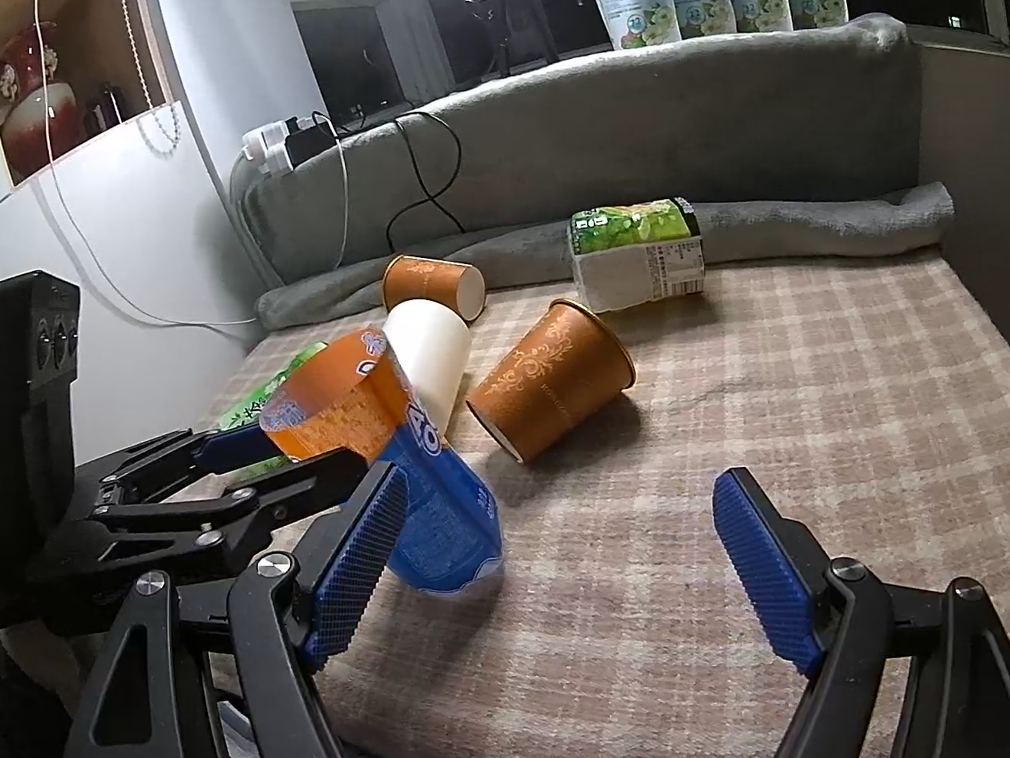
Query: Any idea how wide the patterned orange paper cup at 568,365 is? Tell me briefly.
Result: Maybe 5.8 centimetres.
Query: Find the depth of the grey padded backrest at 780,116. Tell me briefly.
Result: Roughly 35.0 centimetres from the viewpoint.
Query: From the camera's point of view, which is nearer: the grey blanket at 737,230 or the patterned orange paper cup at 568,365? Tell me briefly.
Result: Should be the patterned orange paper cup.
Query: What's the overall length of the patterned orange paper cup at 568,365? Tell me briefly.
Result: Roughly 8.7 centimetres.
